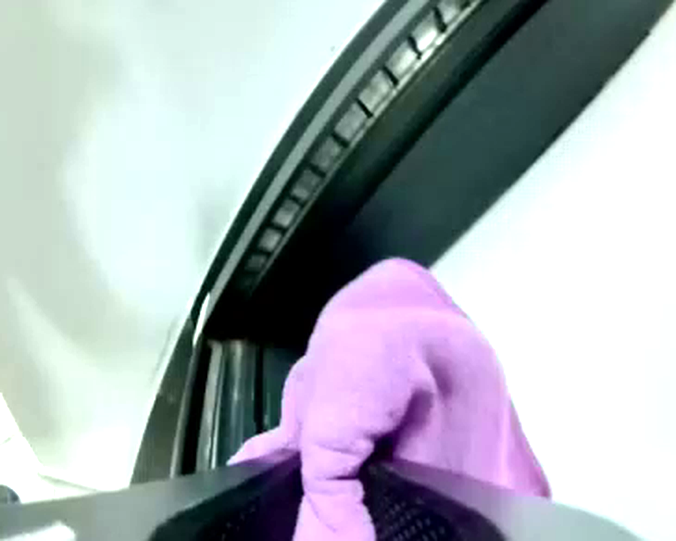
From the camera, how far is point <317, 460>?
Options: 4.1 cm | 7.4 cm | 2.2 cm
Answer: 7.4 cm
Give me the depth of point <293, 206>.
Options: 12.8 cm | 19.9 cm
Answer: 12.8 cm
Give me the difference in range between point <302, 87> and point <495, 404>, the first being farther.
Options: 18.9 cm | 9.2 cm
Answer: 9.2 cm
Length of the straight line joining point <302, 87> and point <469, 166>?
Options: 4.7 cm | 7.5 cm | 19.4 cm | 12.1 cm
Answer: 12.1 cm
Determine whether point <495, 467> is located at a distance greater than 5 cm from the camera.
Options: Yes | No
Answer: Yes
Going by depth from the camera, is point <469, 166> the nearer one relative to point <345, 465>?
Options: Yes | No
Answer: No
